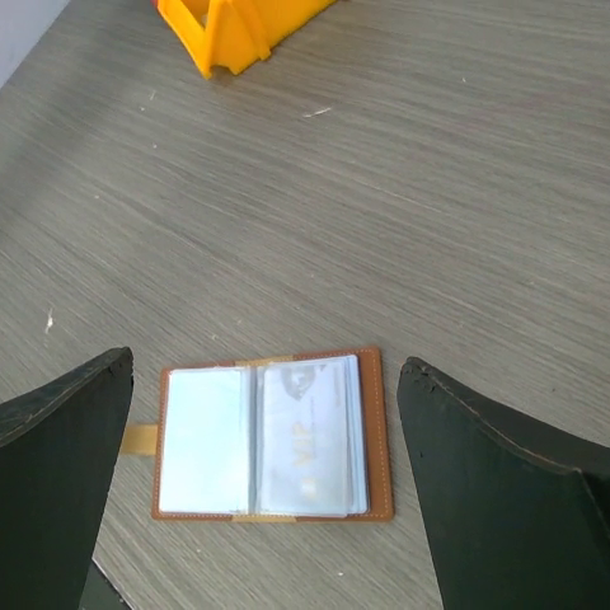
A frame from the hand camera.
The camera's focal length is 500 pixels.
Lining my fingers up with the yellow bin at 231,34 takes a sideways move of 3.2 centimetres left.
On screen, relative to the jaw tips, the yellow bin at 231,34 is higher.
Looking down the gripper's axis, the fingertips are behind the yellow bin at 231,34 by 35.7 centimetres.
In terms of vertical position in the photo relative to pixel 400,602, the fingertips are further up.
